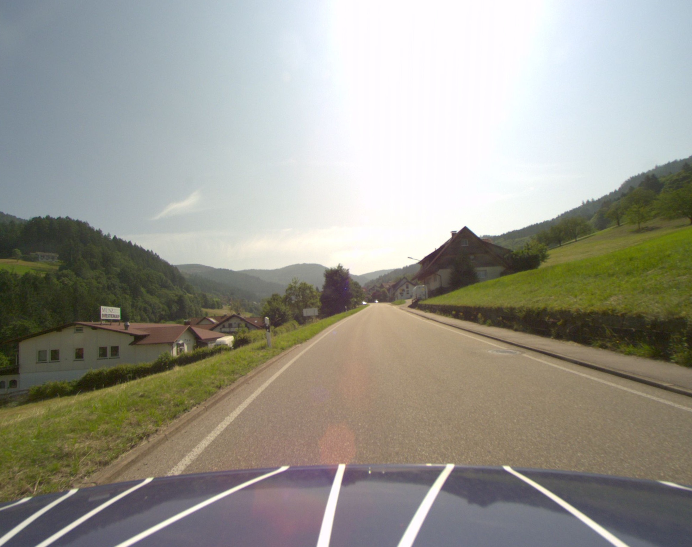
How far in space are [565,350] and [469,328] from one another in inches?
272

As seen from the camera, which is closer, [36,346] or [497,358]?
[497,358]

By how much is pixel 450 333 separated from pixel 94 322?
43.6 metres

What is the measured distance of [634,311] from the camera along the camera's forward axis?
24.9 ft

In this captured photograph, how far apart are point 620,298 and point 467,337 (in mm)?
5394

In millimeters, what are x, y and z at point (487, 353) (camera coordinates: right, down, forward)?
(4135, 2357, 9242)

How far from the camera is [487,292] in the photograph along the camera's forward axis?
19.7 m

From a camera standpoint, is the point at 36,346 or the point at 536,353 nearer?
the point at 536,353

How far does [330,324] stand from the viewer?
22.1m

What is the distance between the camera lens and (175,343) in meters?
38.1

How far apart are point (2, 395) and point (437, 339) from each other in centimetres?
4961

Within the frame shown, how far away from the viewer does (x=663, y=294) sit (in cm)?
755

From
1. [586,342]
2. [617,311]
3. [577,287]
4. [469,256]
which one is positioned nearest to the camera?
[617,311]

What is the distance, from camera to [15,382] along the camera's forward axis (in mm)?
38474

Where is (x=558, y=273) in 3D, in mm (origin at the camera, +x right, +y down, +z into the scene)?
(9719, 33, 14811)

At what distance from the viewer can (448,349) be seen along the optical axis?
10135 millimetres

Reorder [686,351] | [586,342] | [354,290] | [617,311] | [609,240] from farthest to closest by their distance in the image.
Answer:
[609,240]
[354,290]
[586,342]
[617,311]
[686,351]

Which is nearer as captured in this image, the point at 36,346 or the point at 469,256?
the point at 36,346

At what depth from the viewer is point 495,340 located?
11314mm

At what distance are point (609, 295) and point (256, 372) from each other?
32.4ft

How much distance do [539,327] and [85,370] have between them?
1771 inches

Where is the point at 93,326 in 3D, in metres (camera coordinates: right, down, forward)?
(-28.51, 5.98, 35.56)

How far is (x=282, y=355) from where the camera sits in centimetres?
991
